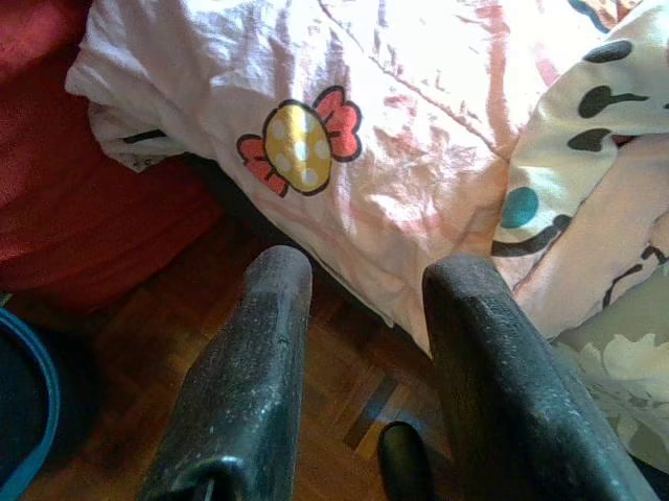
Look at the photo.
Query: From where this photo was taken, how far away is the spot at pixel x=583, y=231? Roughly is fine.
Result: 0.25 m
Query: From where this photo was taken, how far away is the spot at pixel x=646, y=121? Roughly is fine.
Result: 0.24 m
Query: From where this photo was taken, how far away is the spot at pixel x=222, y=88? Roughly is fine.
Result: 0.33 m
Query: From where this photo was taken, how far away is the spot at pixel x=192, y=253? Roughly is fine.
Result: 0.77 m
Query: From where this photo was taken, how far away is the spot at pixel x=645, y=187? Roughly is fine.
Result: 0.24 m
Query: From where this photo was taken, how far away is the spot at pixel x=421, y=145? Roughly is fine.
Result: 0.30 m
